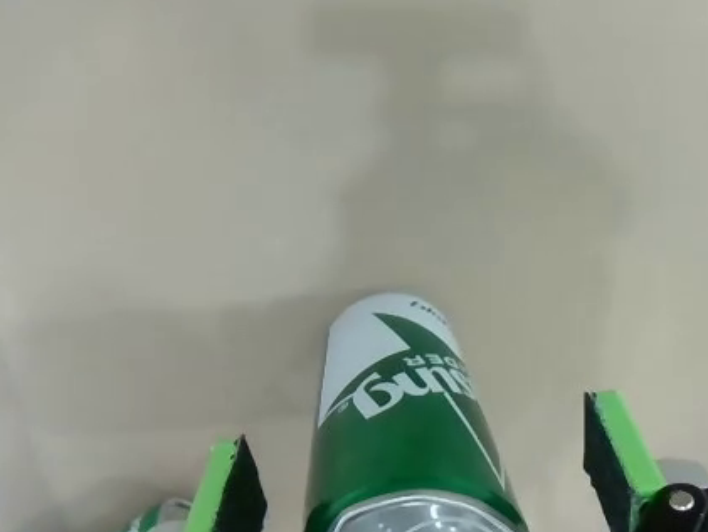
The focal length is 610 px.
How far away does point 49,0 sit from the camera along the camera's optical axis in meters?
0.197

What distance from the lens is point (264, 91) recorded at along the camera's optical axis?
0.213m

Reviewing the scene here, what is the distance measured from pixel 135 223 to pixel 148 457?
9.8 cm

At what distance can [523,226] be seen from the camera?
232mm

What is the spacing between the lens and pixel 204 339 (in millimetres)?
230

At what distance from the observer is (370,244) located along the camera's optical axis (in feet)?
0.748

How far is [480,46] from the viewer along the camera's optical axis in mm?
216

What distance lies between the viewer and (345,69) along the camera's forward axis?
214 mm

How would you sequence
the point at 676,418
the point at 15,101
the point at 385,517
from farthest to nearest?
the point at 676,418
the point at 15,101
the point at 385,517

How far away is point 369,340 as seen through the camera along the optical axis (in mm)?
192

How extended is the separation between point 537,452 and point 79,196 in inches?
8.60

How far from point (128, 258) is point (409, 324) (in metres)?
0.107

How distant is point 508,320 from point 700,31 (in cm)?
15.3

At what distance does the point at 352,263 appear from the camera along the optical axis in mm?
229

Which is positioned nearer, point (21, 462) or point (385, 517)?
point (385, 517)

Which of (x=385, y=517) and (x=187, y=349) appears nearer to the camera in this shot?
(x=385, y=517)

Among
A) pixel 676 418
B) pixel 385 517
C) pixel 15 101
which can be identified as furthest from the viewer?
pixel 676 418

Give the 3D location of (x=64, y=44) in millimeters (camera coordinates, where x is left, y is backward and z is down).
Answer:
(109, -201, -82)

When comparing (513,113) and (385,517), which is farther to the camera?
(513,113)

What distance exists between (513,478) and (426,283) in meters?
0.102

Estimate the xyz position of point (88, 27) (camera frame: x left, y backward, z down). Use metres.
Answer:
(0.100, -0.201, -0.087)

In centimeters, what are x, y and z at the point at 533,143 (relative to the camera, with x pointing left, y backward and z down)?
(-6.9, -22.6, -4.7)

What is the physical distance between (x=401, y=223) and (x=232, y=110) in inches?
2.95
